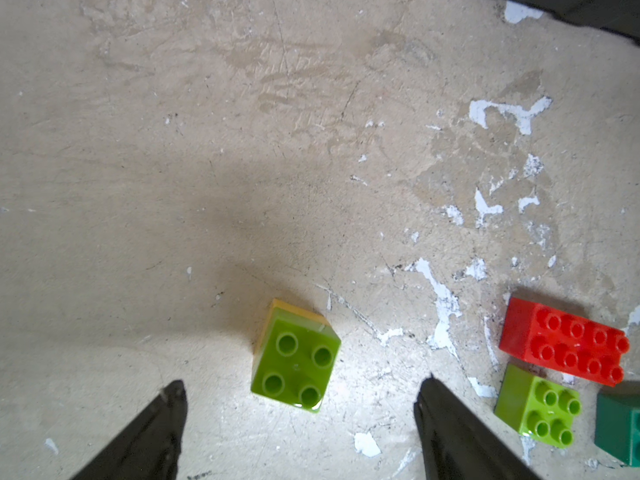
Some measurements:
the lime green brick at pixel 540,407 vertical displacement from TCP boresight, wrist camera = 68 millimetres down.
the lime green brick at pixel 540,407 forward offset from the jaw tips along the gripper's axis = 42 millimetres.
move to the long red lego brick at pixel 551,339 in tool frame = 138 millimetres to the right, 38 millimetres down and 60 millimetres forward.
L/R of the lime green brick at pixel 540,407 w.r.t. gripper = Right.
